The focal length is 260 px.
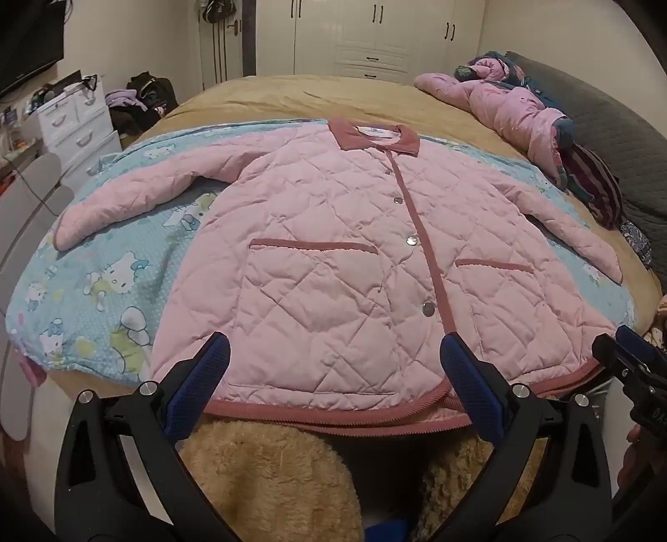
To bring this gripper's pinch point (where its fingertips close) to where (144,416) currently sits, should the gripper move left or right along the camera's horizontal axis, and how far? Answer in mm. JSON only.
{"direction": "left", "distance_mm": 54}

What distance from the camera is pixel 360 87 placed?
1.176m

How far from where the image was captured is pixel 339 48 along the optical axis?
1.897 metres

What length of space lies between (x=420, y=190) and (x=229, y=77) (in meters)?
3.084

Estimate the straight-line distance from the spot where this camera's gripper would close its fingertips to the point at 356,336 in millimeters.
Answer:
102

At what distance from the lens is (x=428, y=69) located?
6.700ft

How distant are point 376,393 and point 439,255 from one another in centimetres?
18.7

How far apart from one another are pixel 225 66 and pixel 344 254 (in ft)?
10.599

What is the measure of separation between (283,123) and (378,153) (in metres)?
0.321

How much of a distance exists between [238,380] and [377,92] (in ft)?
4.643

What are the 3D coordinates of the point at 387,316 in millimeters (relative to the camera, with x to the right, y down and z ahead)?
(52, 49, 241)

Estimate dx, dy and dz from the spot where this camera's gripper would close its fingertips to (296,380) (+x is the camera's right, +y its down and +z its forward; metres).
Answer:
(-0.030, 0.059, 0.064)

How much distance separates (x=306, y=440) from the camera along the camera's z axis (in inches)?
6.49

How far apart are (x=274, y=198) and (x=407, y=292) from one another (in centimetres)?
22.5

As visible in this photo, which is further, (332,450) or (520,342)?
(520,342)

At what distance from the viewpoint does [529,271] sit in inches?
11.69

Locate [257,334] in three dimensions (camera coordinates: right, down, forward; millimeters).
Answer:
(-68, 61, 217)

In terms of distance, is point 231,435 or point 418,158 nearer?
point 231,435

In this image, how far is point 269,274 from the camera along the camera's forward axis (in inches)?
10.26

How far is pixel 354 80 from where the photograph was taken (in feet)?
4.443

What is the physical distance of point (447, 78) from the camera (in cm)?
123.1

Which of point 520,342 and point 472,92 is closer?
point 520,342

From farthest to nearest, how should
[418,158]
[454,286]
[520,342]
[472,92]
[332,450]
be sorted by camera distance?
[472,92] > [418,158] > [454,286] > [520,342] > [332,450]

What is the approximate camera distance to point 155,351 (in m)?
0.183

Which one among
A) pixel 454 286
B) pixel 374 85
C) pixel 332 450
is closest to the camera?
pixel 332 450

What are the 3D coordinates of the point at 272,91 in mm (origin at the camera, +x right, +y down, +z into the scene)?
(-297, -848, 1015)

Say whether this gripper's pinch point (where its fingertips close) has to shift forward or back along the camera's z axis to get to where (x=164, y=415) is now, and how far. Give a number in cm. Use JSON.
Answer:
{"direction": "back", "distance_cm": 7.5}
